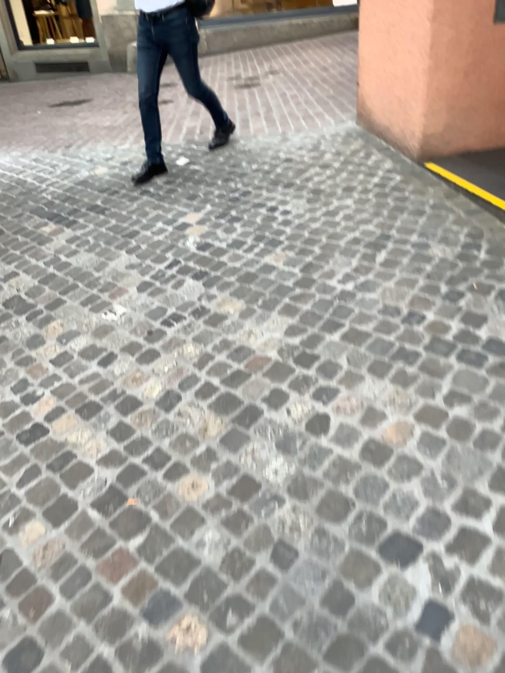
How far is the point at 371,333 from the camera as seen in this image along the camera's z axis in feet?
6.92

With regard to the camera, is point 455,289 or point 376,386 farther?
point 455,289

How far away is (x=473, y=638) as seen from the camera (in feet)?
4.08

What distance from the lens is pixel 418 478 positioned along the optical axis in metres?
1.59

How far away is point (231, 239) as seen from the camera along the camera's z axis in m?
2.83

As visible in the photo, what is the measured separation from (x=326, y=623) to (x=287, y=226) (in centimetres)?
196

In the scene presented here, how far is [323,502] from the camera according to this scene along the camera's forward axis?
5.18 feet

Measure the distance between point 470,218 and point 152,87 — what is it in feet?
7.47

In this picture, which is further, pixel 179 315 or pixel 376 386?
pixel 179 315

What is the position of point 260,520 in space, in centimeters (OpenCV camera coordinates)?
(3, 54, 157)

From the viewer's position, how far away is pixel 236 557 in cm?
149

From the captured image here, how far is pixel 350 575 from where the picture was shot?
140 centimetres

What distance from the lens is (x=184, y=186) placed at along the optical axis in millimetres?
3432

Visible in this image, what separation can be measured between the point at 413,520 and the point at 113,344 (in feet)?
4.54

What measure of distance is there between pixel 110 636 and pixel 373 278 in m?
1.65

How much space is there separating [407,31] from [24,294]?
8.41 ft

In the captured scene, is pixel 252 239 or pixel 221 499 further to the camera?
pixel 252 239

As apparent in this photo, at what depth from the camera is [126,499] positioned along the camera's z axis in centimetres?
169

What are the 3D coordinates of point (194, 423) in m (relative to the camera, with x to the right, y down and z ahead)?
(-0.19, 0.32, 1.90)

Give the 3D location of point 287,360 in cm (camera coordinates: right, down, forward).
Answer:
(13, 11, 207)

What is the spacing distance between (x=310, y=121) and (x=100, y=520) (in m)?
3.35

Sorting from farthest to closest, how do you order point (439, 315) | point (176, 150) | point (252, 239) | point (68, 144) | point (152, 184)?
point (68, 144)
point (176, 150)
point (152, 184)
point (252, 239)
point (439, 315)

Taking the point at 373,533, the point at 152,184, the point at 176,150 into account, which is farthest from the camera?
the point at 176,150
